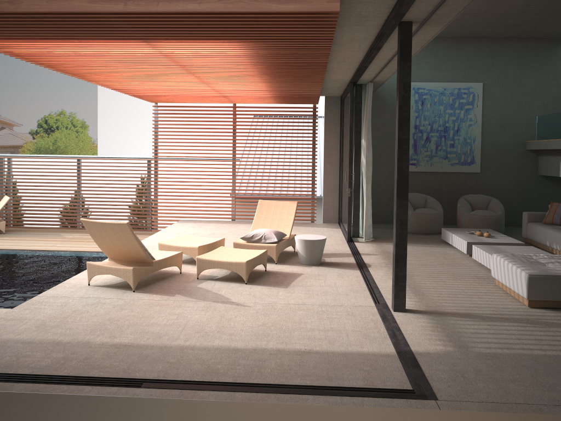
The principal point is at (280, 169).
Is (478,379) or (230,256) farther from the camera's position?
(230,256)

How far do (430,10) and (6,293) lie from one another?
6.29m

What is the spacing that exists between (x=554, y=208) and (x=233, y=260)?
20.1 feet

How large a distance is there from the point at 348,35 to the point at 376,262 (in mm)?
3443

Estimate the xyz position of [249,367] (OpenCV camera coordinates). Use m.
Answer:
(-0.24, 1.50, 3.68)

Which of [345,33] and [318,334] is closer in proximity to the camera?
[318,334]

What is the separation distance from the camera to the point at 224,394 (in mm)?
3221

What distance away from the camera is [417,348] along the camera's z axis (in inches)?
158

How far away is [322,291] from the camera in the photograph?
574 centimetres

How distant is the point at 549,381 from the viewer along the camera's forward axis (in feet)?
11.4

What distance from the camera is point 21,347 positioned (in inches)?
157

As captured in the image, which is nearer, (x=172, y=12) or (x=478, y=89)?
(x=172, y=12)

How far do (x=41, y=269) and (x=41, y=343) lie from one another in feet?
13.8

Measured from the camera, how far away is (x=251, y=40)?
497 centimetres

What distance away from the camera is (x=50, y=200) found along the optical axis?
1179 centimetres

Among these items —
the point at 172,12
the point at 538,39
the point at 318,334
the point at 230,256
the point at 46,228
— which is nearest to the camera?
the point at 172,12

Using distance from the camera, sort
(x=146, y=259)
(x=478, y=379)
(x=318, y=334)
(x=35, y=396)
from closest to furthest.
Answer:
(x=35, y=396), (x=478, y=379), (x=318, y=334), (x=146, y=259)

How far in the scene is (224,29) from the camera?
462 centimetres

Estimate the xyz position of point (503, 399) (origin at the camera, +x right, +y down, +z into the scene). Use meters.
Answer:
(1.47, 1.52, 3.20)

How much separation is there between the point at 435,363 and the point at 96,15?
156 inches

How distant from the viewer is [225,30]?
4.62 meters

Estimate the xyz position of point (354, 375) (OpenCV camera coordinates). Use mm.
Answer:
(548, 1515, 3574)

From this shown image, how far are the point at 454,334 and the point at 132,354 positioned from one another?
280 cm
